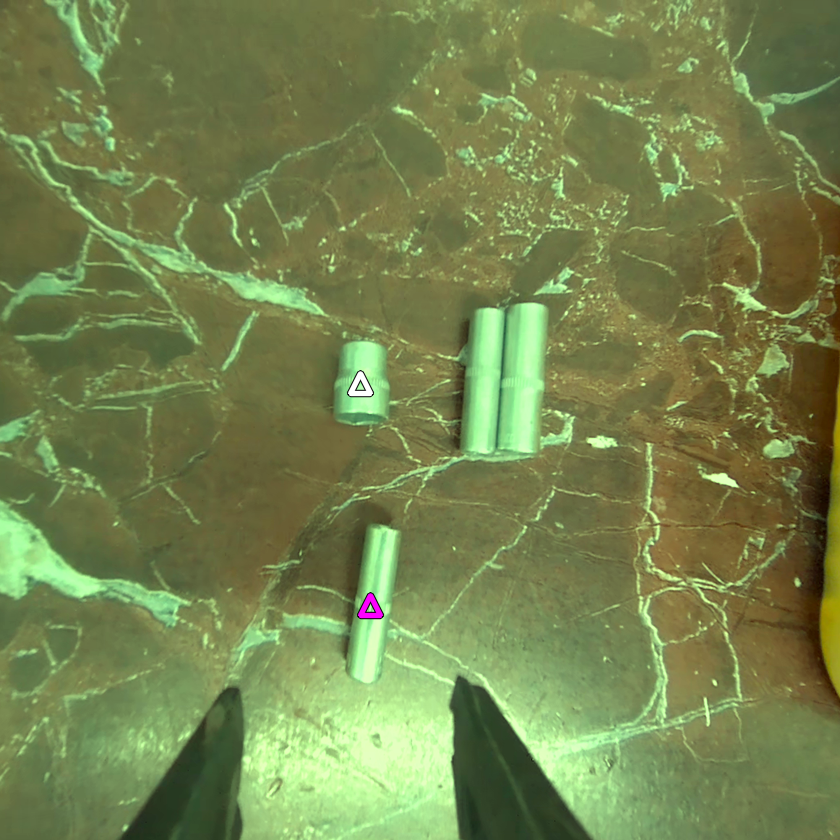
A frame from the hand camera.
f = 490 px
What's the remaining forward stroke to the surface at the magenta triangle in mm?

Along where the gripper points, the separation between its tips and the surface at the magenta triangle is 52 millimetres.

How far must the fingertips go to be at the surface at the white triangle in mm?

Right now, the surface at the white triangle is 86 millimetres from the gripper tips.

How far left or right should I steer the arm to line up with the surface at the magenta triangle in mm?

Measured left/right from the fingertips, the surface at the magenta triangle sits 7 millimetres to the right.

